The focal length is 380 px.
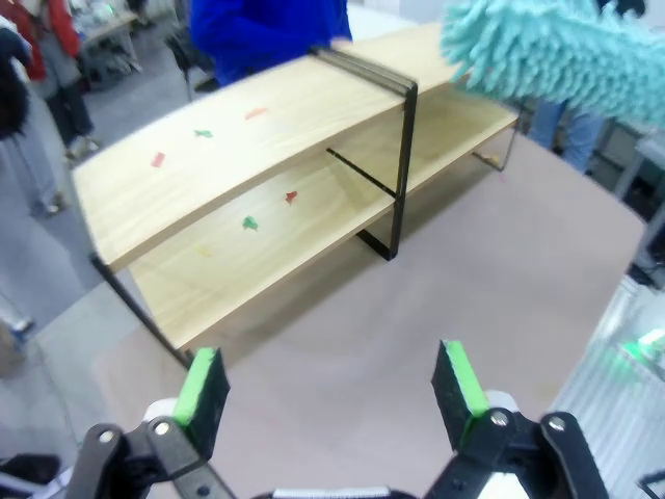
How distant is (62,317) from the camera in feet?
5.086

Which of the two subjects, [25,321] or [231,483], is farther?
[25,321]

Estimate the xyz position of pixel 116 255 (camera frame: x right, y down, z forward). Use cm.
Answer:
(-19.9, 0.0, 31.0)

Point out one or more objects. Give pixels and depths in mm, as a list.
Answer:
- duster (551, 47): 227 mm
- shelves (260, 136): 405 mm

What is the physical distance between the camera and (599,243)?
2.347 ft

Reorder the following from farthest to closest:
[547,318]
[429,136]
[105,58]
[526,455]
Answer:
[105,58] > [429,136] > [547,318] > [526,455]

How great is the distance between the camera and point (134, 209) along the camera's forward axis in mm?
345

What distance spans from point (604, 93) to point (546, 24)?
0.084 m

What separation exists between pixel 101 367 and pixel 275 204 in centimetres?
44.7

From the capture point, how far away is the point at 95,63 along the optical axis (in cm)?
282.0

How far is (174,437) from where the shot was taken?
8.6 cm

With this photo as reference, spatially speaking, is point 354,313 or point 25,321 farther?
point 25,321

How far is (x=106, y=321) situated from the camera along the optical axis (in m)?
1.532

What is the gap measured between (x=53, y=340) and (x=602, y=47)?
6.945ft

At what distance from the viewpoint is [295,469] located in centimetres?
49.2

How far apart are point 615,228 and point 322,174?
723 mm

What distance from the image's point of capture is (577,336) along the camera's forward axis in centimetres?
59.0

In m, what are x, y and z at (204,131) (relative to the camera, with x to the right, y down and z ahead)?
(-0.154, -0.149, 0.420)
